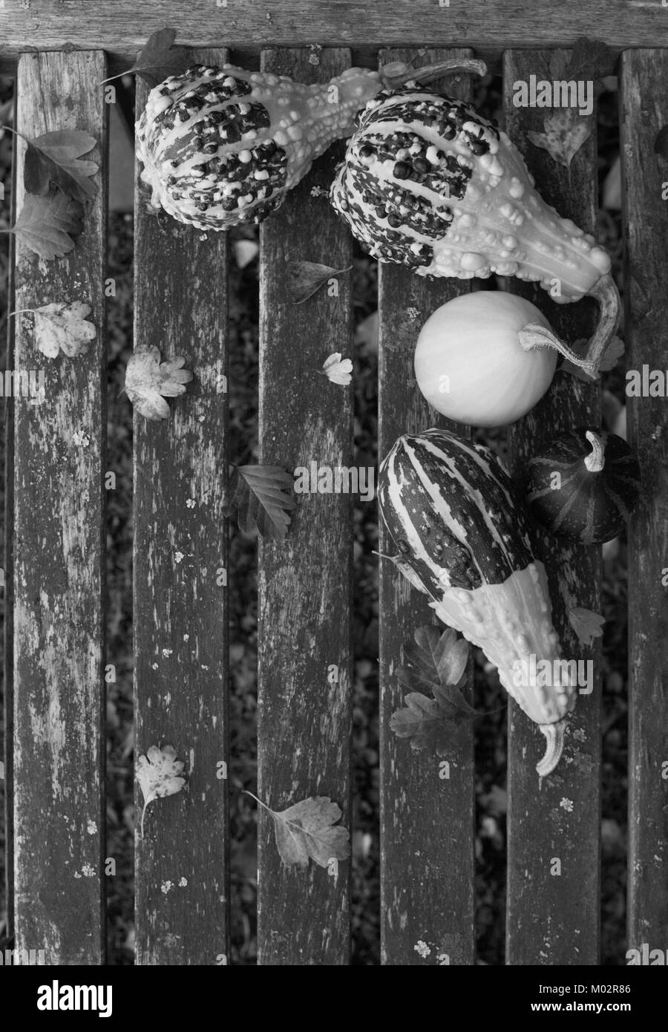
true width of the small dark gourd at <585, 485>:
54 mm
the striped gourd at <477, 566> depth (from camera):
640 mm
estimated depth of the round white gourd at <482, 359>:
640 mm
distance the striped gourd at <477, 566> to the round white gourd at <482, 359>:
97 mm
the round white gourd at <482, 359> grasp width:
68 mm
